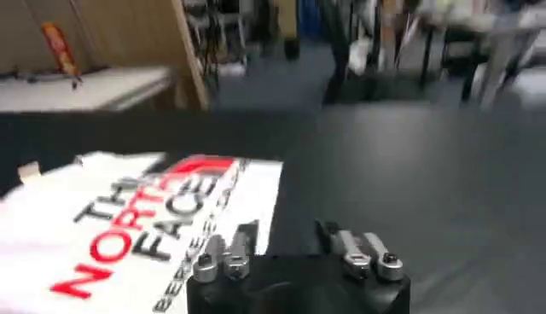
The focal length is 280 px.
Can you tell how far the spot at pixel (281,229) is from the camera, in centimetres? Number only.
23.5

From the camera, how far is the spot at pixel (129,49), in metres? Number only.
1.385

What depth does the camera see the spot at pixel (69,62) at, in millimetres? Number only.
1278

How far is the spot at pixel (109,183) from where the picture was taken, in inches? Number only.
12.7

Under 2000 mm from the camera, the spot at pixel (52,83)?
yes

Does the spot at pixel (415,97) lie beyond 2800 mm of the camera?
no

